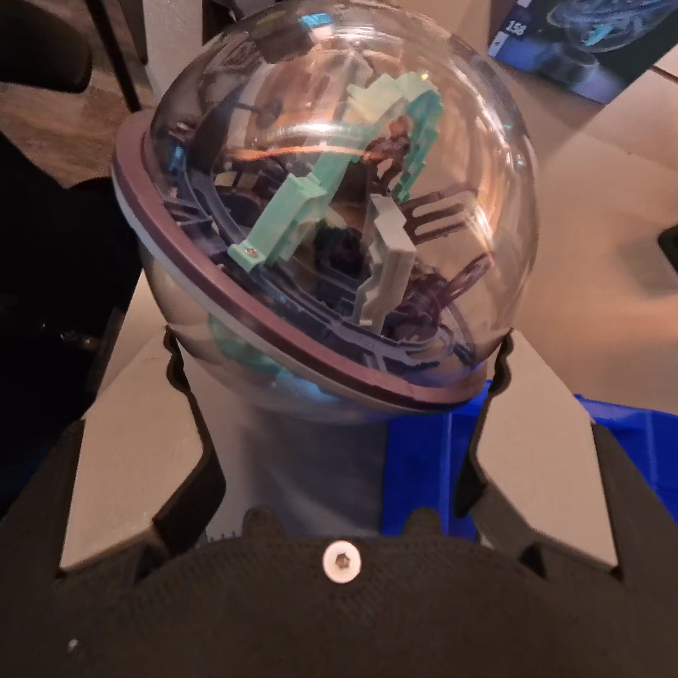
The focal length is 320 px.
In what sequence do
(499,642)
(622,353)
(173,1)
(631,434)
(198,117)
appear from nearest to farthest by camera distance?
(499,642), (198,117), (173,1), (631,434), (622,353)

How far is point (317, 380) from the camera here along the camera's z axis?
81 mm

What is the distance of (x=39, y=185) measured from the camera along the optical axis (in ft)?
0.805

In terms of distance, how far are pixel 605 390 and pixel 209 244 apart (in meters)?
0.371

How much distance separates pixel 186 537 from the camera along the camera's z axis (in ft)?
0.211

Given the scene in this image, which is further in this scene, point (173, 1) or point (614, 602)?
point (173, 1)

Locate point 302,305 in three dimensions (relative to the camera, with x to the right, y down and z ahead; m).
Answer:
(-0.009, -0.008, 0.080)

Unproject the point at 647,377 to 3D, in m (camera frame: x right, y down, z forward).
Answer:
(0.312, 0.039, 0.317)

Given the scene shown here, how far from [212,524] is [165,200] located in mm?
200

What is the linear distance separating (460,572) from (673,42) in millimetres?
540

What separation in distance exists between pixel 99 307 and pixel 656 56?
61.2 centimetres

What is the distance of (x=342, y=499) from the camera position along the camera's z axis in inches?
8.80

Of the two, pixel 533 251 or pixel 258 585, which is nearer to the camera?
pixel 258 585

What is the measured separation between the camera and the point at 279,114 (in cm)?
8.8

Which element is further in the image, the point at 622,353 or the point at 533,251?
the point at 622,353

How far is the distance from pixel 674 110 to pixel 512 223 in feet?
1.887

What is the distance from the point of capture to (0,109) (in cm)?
95.1

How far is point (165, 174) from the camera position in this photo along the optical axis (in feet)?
0.280

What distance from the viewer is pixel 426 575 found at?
0.048 meters

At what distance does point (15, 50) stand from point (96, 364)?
30.5 centimetres

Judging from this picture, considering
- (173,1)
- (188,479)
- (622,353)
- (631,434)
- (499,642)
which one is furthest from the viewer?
(622,353)

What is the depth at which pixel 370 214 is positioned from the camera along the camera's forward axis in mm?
86

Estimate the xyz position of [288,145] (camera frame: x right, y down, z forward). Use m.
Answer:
(-0.014, -0.052, 0.086)
